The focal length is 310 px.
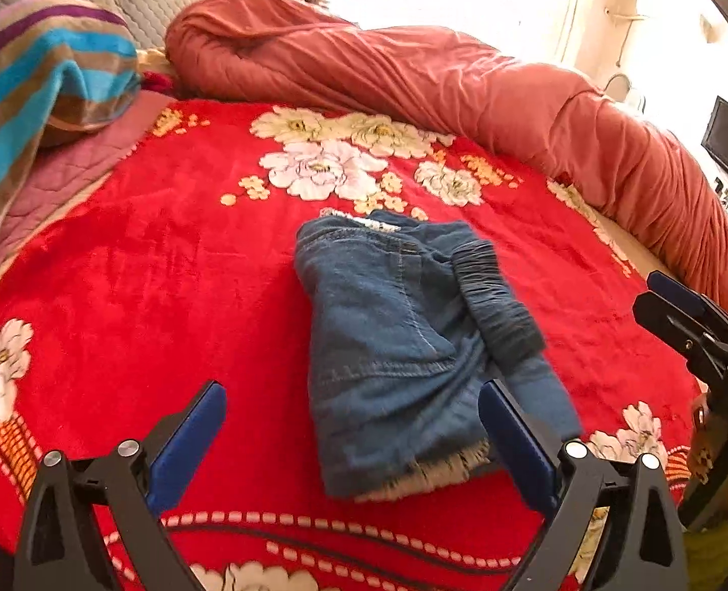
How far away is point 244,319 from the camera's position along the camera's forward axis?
0.665 feet

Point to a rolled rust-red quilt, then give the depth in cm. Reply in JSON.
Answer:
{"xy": [452, 84], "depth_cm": 49.0}

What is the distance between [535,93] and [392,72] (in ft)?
1.046

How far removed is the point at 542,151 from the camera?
52.7 cm

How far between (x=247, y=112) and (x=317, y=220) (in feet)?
1.299

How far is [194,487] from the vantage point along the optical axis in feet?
0.401

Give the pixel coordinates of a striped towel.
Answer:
(33, 84)

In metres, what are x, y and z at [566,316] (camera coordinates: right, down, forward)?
(0.217, 0.021, 0.283)

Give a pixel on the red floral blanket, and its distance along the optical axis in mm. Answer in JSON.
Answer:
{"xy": [159, 280], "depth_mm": 208}

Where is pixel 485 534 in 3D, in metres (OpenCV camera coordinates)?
(0.073, 0.139, 0.132)

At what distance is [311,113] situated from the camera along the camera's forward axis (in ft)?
1.610

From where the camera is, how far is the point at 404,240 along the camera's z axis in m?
0.209

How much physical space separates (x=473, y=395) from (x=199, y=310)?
7.28 inches

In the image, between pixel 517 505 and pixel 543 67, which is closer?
pixel 517 505

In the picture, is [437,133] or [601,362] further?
[437,133]

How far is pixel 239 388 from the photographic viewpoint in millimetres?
169

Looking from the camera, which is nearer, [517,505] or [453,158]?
[517,505]

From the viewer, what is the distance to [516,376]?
0.521ft

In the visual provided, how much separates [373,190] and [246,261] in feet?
0.586

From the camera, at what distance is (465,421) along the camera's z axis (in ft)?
0.420
